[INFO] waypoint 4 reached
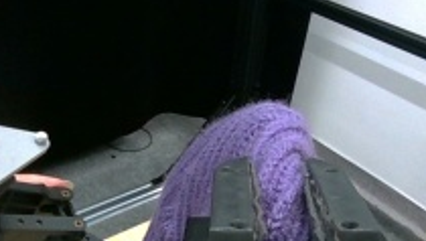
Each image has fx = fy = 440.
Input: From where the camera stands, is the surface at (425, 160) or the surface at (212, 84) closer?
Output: When the surface at (425, 160) and the surface at (212, 84) are compared by distance to the camera, the closer is the surface at (425, 160).
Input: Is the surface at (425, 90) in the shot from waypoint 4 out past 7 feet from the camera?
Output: Nope
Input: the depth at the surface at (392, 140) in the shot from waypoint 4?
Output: The surface at (392, 140) in the shot from waypoint 4 lies at roughly 5 feet from the camera.
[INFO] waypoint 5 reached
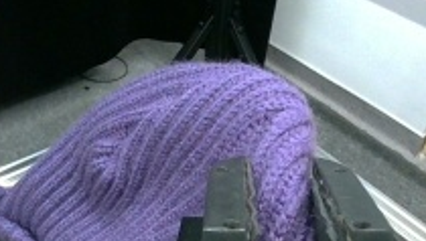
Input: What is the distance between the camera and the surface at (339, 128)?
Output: The estimated depth of the surface at (339, 128) from the camera is 5 feet.
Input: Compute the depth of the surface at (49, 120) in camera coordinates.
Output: The distance between the camera and the surface at (49, 120) comes out to 5 feet.
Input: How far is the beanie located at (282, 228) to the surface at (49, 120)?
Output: A straight line from the beanie located at (282, 228) to the surface at (49, 120) would be 5 feet long.
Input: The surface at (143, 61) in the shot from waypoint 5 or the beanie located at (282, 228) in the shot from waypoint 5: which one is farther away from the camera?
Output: Comparing the surface at (143, 61) in the shot from waypoint 5 with the beanie located at (282, 228) in the shot from waypoint 5, the object at greater depth is the surface at (143, 61) in the shot from waypoint 5.
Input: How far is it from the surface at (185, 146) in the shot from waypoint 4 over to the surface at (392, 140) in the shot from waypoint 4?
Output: The 3D distance between the surface at (185, 146) in the shot from waypoint 4 and the surface at (392, 140) in the shot from waypoint 4 comes to 3 feet.
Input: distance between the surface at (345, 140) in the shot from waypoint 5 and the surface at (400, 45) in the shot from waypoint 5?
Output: The distance from the surface at (345, 140) in the shot from waypoint 5 to the surface at (400, 45) in the shot from waypoint 5 is 1 foot.
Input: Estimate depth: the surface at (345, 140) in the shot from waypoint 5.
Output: From where the picture was taken, the surface at (345, 140) in the shot from waypoint 5 is about 5 feet away.
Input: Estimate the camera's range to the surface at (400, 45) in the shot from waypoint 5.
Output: The camera is separated from the surface at (400, 45) in the shot from waypoint 5 by 4 feet.
